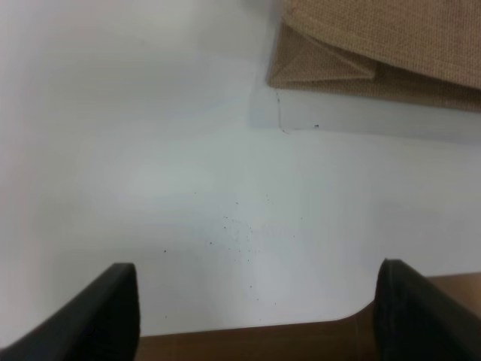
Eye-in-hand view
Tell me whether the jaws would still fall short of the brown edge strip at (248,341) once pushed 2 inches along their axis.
yep

